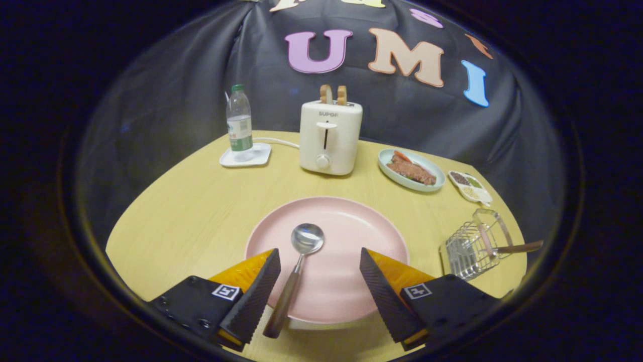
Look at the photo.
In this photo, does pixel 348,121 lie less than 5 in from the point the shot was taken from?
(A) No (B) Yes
A

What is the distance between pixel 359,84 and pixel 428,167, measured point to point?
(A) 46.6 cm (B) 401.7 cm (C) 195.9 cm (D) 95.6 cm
A

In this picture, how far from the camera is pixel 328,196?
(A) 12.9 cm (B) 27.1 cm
B

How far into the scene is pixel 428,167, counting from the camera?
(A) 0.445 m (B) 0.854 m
A

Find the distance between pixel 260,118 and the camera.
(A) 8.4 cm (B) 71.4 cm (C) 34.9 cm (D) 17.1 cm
B

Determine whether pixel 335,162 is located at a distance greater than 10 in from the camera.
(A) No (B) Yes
B

